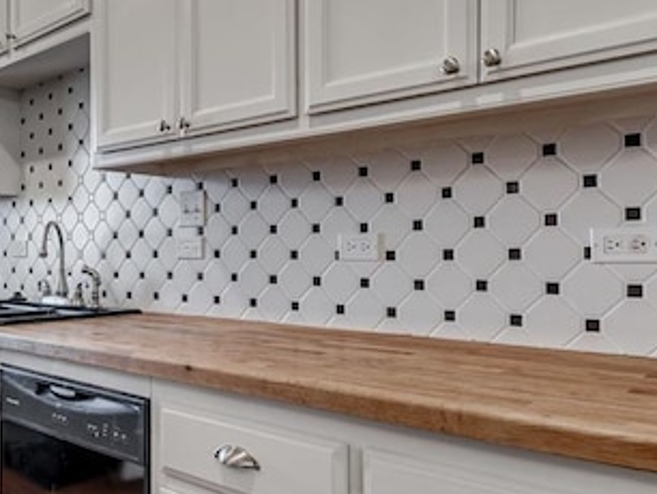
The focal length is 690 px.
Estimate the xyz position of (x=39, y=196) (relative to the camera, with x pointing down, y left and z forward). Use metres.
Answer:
(-0.21, 1.19, 2.69)

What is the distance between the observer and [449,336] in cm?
166

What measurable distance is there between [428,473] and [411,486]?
0.11 feet

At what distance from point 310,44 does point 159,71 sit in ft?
1.55

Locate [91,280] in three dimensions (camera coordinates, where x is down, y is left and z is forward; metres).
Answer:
(0.12, 0.88, 2.45)

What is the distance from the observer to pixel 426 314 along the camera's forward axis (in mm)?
1693

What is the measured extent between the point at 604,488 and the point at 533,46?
73 cm

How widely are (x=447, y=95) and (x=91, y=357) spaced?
0.90 meters

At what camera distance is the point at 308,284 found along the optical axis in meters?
1.89

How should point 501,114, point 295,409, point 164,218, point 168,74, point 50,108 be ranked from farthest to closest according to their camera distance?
point 50,108
point 164,218
point 168,74
point 501,114
point 295,409

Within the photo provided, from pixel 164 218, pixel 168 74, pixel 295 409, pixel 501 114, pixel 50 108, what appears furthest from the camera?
pixel 50 108

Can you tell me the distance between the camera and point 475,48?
1.31 meters

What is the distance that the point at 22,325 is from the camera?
181 centimetres

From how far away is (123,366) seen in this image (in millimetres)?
1368

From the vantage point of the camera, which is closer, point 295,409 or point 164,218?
point 295,409

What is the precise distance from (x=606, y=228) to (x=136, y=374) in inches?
38.6

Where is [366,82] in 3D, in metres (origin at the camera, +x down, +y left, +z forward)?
(-0.33, -0.07, 1.44)

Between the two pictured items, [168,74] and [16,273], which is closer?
[168,74]

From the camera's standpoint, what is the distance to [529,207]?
5.16 feet

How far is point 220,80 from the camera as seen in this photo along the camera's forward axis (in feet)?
5.46

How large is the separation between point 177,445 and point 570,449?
717 millimetres

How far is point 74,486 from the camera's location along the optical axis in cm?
147

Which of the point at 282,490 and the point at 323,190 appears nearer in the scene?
the point at 282,490
